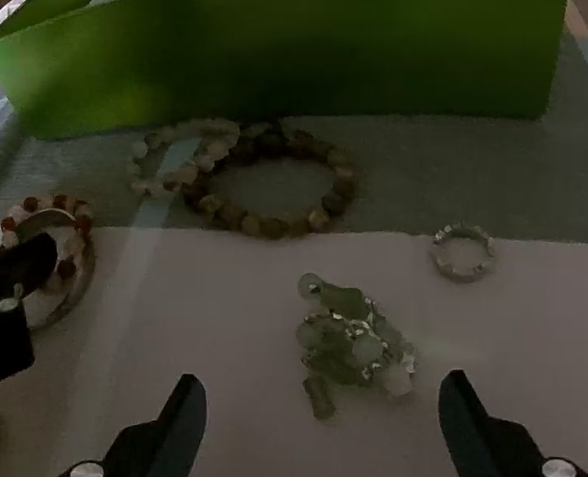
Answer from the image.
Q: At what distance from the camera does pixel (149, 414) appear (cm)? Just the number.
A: 13.8
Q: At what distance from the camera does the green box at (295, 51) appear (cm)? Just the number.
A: 17.9
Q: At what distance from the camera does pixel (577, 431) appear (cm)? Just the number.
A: 10.9
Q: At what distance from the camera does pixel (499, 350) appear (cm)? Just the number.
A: 13.0
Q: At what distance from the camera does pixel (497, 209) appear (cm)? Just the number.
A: 16.1
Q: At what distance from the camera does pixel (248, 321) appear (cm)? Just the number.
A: 15.2
